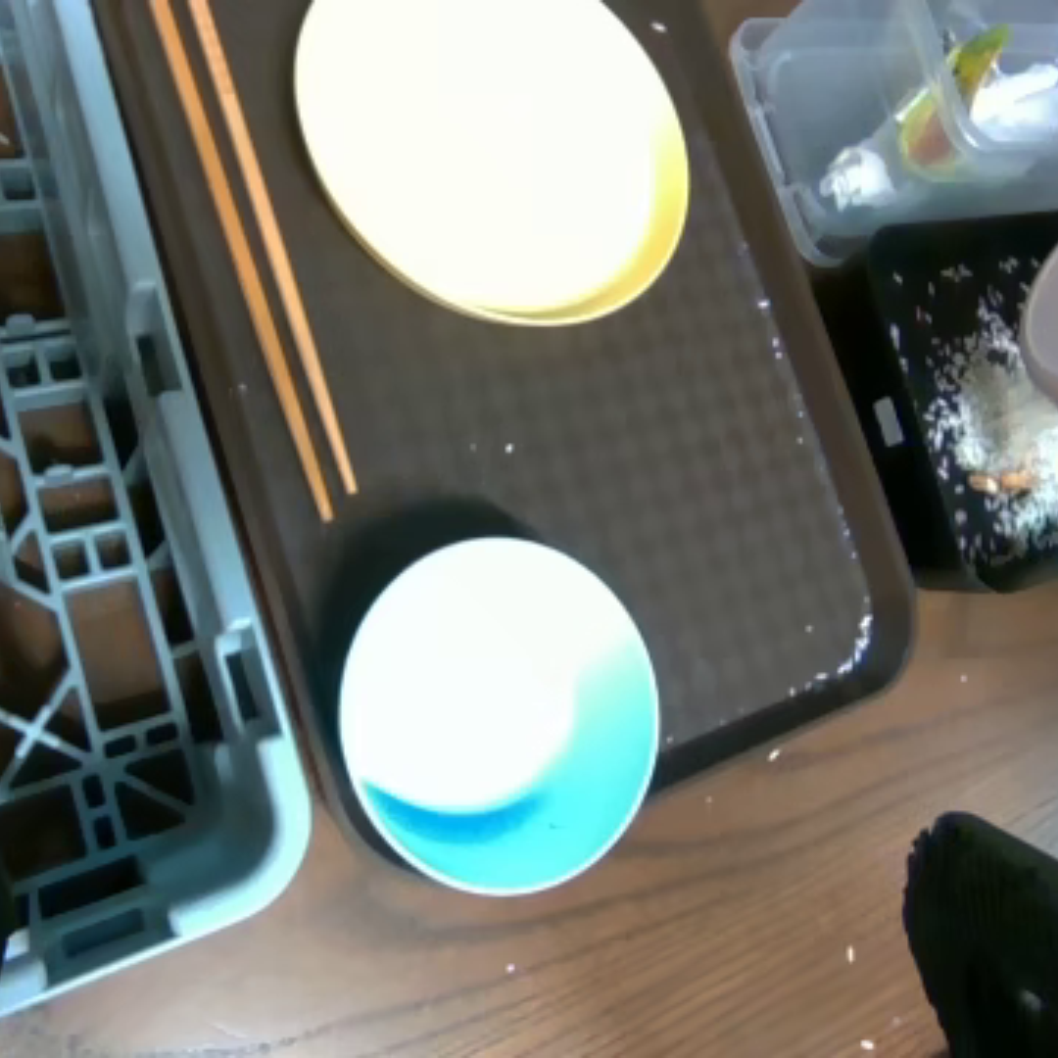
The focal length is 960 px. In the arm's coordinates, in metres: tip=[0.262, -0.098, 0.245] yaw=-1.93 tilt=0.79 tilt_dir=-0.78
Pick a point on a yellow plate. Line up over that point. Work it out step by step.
Yellow plate: pixel (492, 133)
Where the gripper would land: (156, 802)
Error right in the image ≈ 0.121 m
Error up in the image ≈ 0.287 m
Image right, in the arm's axes = (cos(yaw), sin(yaw)) = (cos(-1.93), sin(-1.93)) = (-0.352, -0.936)
Image up, in the arm's axes = (-sin(yaw), cos(yaw)) = (0.936, -0.352)
Move = error right × image right + error up × image up = 0.121 × (-0.352, -0.936) + 0.287 × (0.936, -0.352) = (0.226, -0.214) m
Goal = tip + move = (0.262, -0.098) + (0.226, -0.214) = (0.488, -0.312) m
Length of the move = √(0.226² + (-0.214)²) = 0.311 m
Lined up already (within 0.02 m)? 0.311 ≥ 0.02, so no
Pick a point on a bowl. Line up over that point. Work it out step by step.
Bowl: pixel (501, 695)
Where the gripper would land: (156, 802)
Error right in the image ≈ 0.127 m
Error up in the image ≈ 0.041 m
Image right, in the arm's axes = (cos(yaw), sin(yaw)) = (cos(-1.93), sin(-1.93)) = (-0.352, -0.936)
Image up, in the arm's axes = (-sin(yaw), cos(yaw)) = (0.936, -0.352)
Move = error right × image right + error up × image up = 0.127 × (-0.352, -0.936) + 0.041 × (0.936, -0.352) = (-0.006, -0.133) m
Goal = tip + move = (0.262, -0.098) + (-0.006, -0.133) = (0.256, -0.231) m
Length of the move = √((-0.006)² + (-0.133)²) = 0.133 m
Lined up already (within 0.02 m)? 0.133 ≥ 0.02, so no
